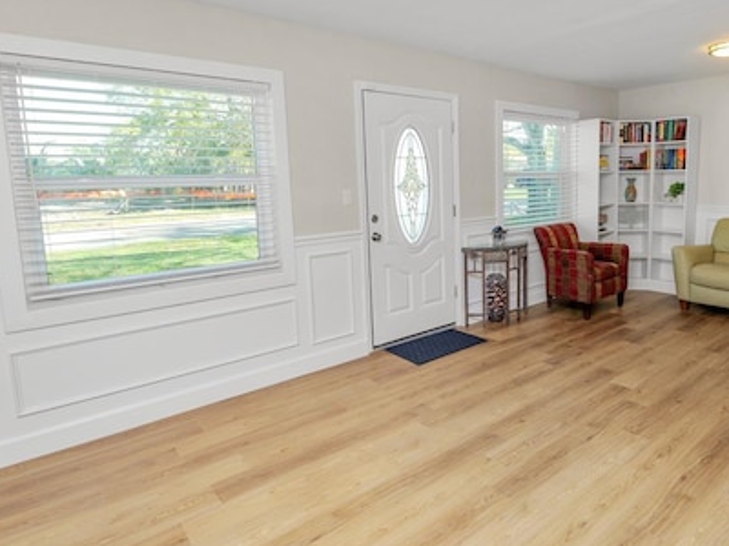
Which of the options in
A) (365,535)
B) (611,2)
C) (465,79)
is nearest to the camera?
(365,535)

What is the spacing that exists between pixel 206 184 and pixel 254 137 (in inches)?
16.7

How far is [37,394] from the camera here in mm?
2774

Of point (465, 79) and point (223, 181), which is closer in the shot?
point (223, 181)

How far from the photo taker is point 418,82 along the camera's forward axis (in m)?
3.75

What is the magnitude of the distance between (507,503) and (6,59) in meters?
3.00

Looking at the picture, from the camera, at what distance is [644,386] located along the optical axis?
284 centimetres

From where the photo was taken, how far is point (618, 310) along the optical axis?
4.45m

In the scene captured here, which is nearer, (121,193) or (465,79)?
(121,193)

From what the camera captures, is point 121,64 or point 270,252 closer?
point 121,64

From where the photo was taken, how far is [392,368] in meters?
3.49

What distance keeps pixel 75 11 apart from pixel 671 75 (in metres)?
4.92

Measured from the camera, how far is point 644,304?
4.55 meters

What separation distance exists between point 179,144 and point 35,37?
76 cm

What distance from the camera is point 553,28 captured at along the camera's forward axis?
3086 mm

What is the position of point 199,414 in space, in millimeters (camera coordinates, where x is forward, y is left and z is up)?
(3093, 910, -800)

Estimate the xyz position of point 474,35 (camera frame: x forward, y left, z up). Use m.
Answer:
(3.30, -0.80, 1.71)

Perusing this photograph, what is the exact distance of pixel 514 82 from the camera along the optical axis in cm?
436

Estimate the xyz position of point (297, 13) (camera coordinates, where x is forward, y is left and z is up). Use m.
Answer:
(3.00, 0.39, 1.60)

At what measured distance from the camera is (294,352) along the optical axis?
11.4 feet

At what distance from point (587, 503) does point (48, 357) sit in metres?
2.64

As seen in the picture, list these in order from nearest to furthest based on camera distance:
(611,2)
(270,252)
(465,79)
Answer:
1. (611,2)
2. (270,252)
3. (465,79)

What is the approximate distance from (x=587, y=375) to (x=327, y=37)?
2.87 m
